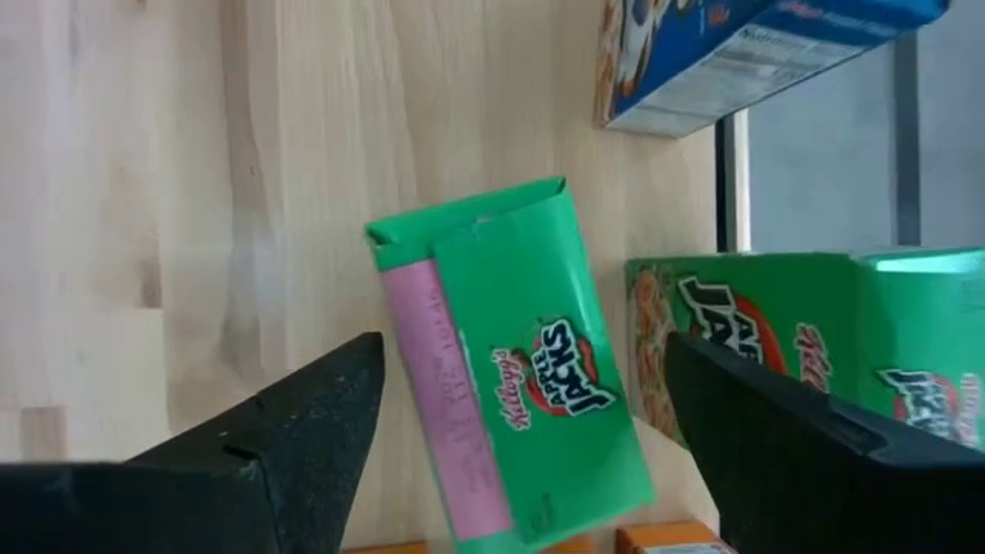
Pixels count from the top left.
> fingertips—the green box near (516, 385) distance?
15 mm
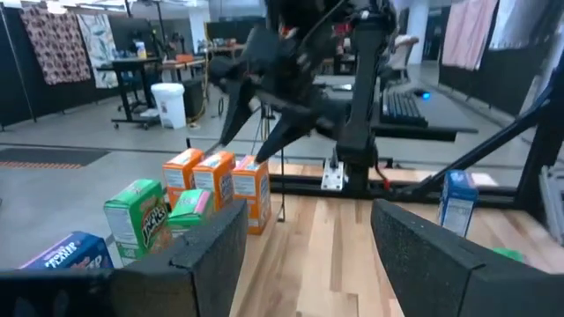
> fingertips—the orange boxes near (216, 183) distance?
390 mm
